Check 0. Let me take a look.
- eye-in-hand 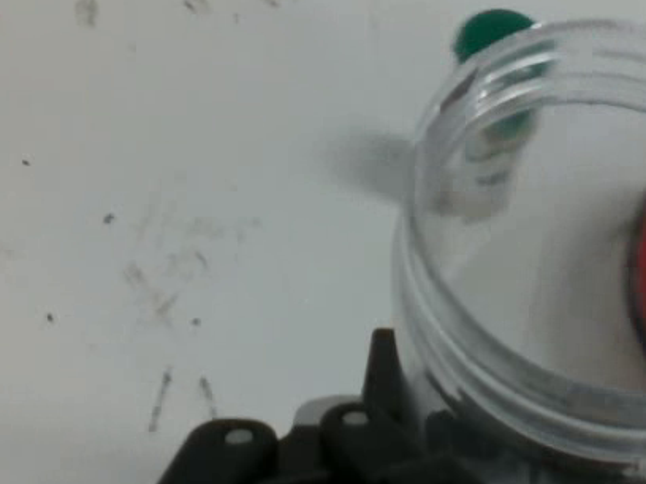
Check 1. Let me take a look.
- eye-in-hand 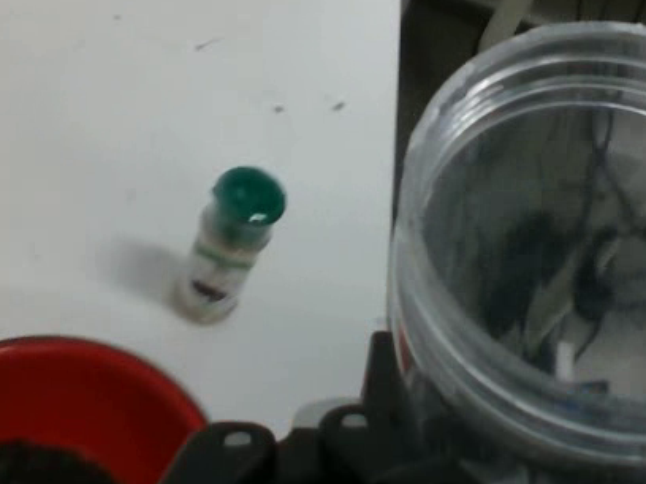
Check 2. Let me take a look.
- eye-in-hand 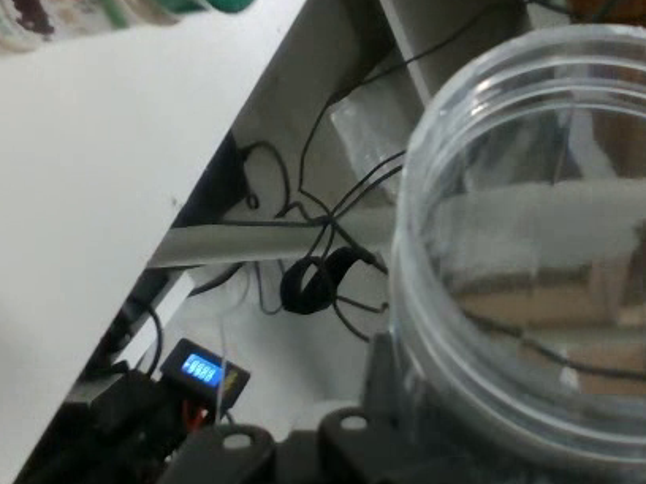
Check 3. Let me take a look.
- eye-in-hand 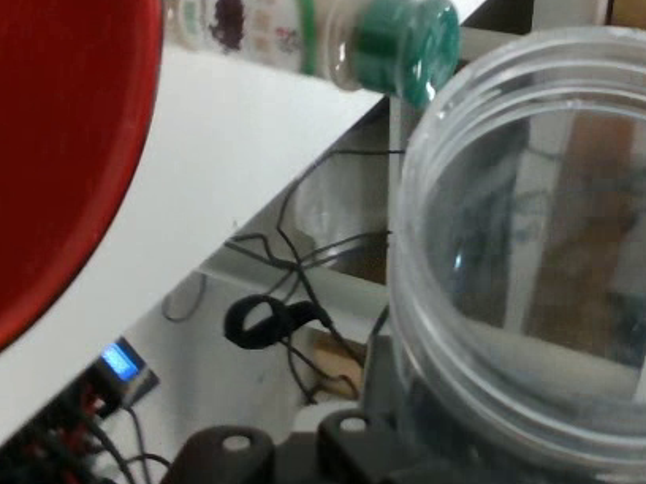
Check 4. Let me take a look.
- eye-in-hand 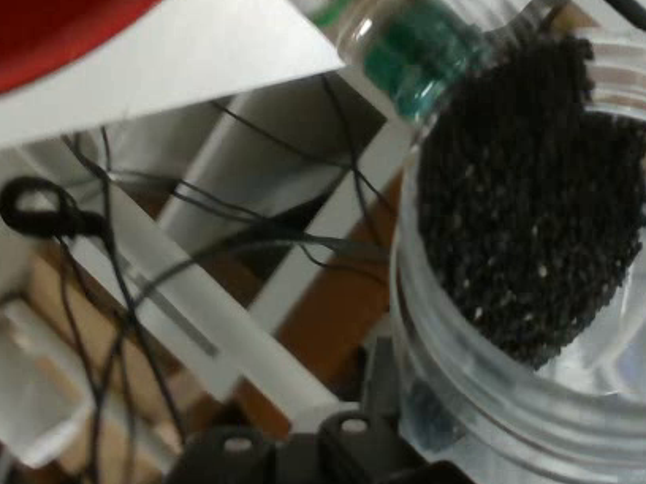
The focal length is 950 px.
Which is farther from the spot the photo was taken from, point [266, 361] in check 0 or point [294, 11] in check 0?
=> point [294, 11] in check 0
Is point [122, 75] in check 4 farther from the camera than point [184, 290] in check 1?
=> no
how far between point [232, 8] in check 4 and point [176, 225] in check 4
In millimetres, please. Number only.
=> 1114
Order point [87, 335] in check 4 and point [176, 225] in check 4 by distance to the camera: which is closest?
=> point [176, 225] in check 4
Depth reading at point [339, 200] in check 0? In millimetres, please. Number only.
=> 451
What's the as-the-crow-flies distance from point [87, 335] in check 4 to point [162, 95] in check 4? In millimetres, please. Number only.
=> 1419
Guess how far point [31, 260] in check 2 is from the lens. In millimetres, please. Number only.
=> 353
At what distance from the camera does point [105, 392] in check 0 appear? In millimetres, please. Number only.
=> 402
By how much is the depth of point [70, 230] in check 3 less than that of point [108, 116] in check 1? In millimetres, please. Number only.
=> 367
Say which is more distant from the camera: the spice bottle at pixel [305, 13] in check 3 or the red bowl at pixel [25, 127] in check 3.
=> spice bottle
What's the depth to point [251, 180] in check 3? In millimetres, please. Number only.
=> 426
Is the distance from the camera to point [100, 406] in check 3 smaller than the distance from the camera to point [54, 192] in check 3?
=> no
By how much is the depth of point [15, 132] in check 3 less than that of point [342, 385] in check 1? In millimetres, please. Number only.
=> 305
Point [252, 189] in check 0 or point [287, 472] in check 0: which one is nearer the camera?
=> point [287, 472] in check 0
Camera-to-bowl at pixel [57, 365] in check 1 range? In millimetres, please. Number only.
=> 455
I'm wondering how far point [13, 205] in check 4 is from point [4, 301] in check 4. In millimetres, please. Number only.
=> 1117
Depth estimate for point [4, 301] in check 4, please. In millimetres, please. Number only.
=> 1757
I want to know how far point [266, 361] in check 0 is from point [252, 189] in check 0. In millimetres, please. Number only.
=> 90
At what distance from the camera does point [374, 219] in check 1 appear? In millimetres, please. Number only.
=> 639
